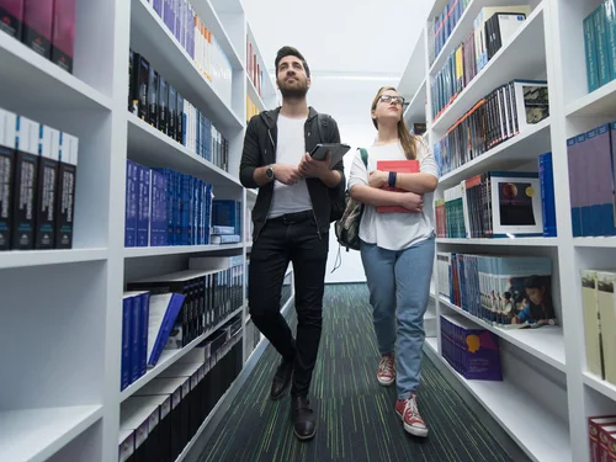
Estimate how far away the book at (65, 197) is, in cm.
66.4
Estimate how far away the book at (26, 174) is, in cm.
57.1
